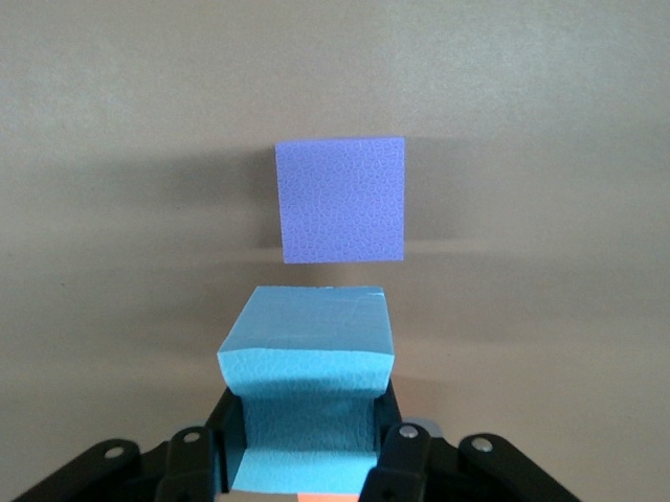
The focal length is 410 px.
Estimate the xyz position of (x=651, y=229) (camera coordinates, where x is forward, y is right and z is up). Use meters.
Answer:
(0.244, 0.191, 0.014)

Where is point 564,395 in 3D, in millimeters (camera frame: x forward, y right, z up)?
(283, 160, -101)

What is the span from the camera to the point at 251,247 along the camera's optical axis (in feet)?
0.85

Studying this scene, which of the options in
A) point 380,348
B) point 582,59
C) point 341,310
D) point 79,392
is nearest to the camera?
point 380,348

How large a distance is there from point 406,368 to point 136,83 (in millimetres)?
248

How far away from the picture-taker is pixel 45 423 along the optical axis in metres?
0.31

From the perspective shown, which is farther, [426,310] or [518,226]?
[426,310]

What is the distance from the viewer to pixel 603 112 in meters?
0.23

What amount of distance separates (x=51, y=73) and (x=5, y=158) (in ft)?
0.20

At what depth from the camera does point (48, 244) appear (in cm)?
26.4

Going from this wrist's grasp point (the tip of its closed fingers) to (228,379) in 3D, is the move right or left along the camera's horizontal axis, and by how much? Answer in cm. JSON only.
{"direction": "left", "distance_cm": 2.7}

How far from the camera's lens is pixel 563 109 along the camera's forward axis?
0.23 m

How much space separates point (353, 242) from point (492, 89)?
121mm

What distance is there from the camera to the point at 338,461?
0.481 feet

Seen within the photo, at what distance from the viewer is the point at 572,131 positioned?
22.9 centimetres

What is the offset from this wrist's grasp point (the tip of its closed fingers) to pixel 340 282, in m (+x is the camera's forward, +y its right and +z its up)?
(0.101, 0.013, 0.040)

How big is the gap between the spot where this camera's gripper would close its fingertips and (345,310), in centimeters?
3.9

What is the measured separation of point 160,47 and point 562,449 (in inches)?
14.95

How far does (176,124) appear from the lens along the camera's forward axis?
0.24 metres

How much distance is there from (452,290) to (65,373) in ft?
0.93

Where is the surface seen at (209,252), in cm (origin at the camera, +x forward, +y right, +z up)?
(26.1, -8.2, 0.0)

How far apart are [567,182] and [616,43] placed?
7.5 centimetres

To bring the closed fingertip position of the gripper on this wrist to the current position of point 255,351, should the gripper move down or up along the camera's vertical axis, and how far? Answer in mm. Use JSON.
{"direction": "up", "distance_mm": 27}

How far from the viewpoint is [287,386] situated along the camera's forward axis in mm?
139

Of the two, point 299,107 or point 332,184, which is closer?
point 332,184

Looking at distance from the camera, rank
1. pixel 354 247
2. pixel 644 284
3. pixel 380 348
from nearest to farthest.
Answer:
pixel 380 348 < pixel 354 247 < pixel 644 284

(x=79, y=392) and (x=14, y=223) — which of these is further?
(x=79, y=392)
